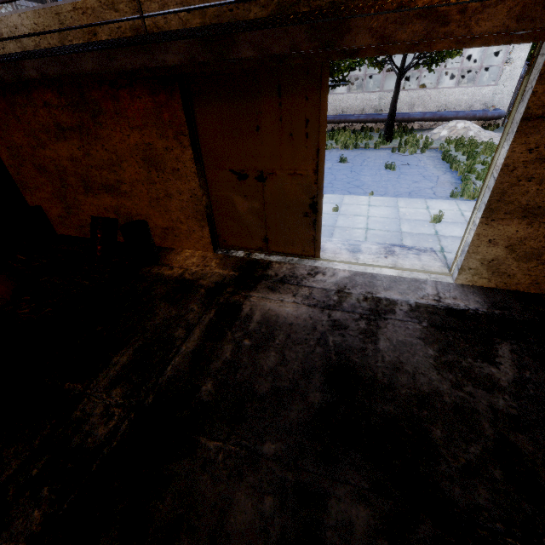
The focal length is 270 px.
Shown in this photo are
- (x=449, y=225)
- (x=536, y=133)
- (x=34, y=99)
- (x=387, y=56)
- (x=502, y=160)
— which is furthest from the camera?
(x=387, y=56)

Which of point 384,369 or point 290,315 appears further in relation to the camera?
point 290,315

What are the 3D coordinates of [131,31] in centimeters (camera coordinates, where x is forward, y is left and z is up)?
(482, 249, 427)

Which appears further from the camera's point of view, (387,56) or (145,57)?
(387,56)

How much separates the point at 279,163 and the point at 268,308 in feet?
9.78

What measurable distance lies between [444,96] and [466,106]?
1790mm

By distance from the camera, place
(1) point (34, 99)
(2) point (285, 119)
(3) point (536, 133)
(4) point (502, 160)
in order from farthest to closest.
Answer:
(1) point (34, 99), (2) point (285, 119), (4) point (502, 160), (3) point (536, 133)

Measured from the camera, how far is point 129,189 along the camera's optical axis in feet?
22.5

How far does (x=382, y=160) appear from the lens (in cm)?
1526

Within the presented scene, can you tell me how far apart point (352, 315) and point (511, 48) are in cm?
2603

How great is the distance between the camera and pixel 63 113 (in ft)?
20.3

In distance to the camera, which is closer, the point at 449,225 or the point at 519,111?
the point at 519,111

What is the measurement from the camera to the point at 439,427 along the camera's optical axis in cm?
339

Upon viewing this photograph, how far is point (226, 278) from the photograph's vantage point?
20.4 ft

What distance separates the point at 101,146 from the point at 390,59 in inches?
738

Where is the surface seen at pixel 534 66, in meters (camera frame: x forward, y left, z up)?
(3.75, -3.61, 2.83)

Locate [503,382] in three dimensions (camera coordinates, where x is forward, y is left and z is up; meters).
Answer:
(3.81, -3.23, -1.54)

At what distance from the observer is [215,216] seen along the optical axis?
6.89m

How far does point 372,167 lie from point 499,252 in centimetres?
1064

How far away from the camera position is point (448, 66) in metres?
39.1

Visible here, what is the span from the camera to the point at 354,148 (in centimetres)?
1792

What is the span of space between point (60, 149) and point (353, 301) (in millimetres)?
7944

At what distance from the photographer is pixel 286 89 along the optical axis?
4863 millimetres
